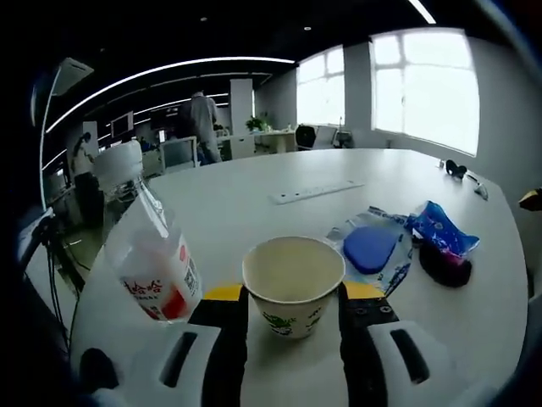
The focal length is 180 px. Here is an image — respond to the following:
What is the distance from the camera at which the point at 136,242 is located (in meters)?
0.069

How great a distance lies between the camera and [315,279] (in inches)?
5.23

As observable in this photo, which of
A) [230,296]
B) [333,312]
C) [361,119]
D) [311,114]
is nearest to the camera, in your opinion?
[230,296]

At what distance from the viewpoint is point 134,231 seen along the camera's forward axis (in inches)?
2.71

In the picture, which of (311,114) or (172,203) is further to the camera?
(311,114)

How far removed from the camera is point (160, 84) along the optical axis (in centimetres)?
298.1

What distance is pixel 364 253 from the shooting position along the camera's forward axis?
0.738ft

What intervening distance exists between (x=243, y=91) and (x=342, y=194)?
574.7 cm

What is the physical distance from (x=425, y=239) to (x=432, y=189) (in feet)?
1.383

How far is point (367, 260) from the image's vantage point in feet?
0.695

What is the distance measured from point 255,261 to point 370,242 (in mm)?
187

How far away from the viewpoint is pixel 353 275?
0.644 ft

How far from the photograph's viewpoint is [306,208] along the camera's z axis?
1.233ft

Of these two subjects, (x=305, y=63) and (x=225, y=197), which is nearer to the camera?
(x=225, y=197)

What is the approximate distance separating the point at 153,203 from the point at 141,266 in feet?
0.120

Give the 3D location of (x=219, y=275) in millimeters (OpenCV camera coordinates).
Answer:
(-88, 88, 211)

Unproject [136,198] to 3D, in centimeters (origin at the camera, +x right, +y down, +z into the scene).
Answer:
(-8.1, -0.5, 7.1)

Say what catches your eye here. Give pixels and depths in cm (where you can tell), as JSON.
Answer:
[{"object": "white bench", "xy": [254, 213], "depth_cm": 36.3}, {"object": "clear plastic bottle", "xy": [150, 246]}, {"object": "paper cup", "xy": [293, 285], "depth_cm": 14.1}, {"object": "white power strip", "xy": [316, 192], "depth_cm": 45.0}, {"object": "blue printed packet", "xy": [441, 228]}]
